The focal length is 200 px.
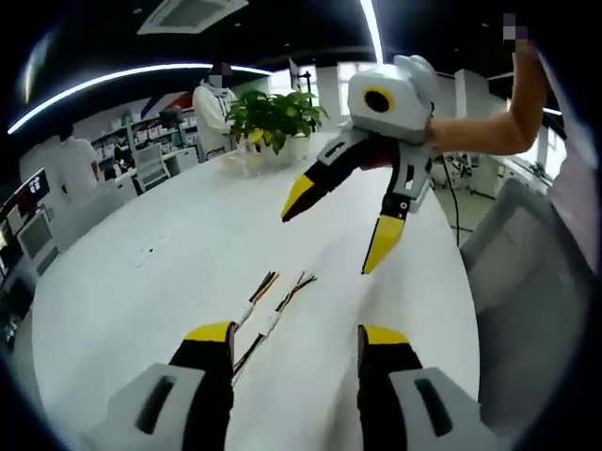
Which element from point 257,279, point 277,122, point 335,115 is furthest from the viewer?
point 335,115

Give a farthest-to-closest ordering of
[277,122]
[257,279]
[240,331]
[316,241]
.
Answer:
[277,122] → [316,241] → [257,279] → [240,331]

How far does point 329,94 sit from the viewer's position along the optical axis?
4.783 metres

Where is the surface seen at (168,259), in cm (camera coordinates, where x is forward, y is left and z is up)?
(31.7, 25.2, -5.2)

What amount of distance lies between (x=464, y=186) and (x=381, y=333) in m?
3.524

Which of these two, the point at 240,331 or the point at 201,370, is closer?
the point at 201,370

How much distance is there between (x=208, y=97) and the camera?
122.2cm

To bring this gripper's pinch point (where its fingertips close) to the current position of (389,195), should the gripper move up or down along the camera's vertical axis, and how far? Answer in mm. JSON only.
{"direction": "up", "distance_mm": 84}

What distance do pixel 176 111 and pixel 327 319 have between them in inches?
192.60

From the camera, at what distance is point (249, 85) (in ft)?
17.523

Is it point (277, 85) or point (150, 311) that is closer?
point (150, 311)

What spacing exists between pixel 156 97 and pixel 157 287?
263.34 inches

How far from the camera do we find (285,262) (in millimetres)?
297

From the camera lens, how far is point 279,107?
0.577m

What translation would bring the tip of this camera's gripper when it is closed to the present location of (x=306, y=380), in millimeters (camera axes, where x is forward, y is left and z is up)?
(28, -8, -91)

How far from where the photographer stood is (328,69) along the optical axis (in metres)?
4.350

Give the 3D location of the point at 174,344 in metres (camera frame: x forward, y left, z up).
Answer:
(0.178, 0.155, -0.137)

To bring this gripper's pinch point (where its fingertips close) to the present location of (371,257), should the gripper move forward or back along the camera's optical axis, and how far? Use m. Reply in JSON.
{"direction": "forward", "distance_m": 0.041}

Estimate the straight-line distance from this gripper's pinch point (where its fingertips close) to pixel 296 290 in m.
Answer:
0.128

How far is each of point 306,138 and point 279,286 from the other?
1.958 feet

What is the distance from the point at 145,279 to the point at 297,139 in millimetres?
641

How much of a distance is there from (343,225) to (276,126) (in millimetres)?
461

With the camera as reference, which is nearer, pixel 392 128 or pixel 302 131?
pixel 392 128

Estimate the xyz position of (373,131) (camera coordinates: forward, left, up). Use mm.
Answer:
(173, -74, 103)

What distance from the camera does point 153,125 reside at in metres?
3.827

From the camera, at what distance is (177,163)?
270.0 centimetres

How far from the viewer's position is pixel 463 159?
222.6cm
